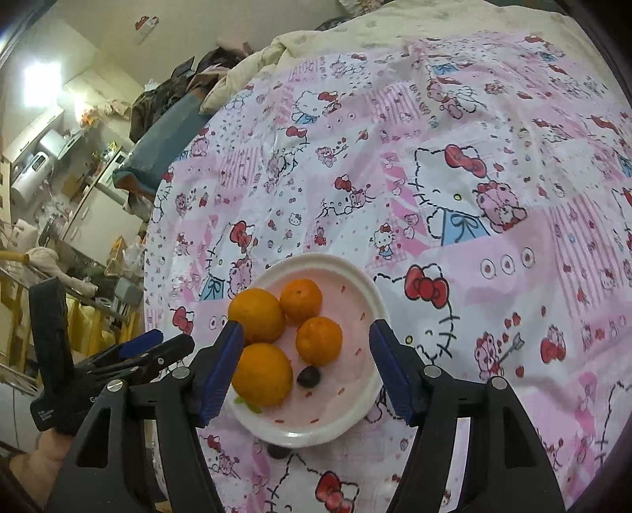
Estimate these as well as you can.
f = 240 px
> The plate located at (355, 418) closer than 100mm to the lens?
Options: No | Yes
No
> What depth does the camera see the small dark fruit located at (308, 375) at?
Options: 136mm | 208mm
208mm
> Find the real distance, not the image one, between the plate located at (355, 418) and the small dark fruit located at (308, 375).
Options: 64mm | 42mm
64mm
> Give an estimate of the distance between the spot at pixel (128, 300) and the spot at pixel (138, 279).
Options: 181mm | 129mm | 253mm
253mm
> The spot at pixel (225, 293) is less than 200mm from camera, true?
Options: No | Yes
No
> how far away is the spot at pixel (171, 391) from the spot at pixel (270, 68)
Options: 2429mm | 1462mm | 879mm | 529mm
879mm
> Give me the range from the camera to the spot at pixel (138, 279).
Options: 1725mm | 1182mm | 2519mm | 810mm
1725mm
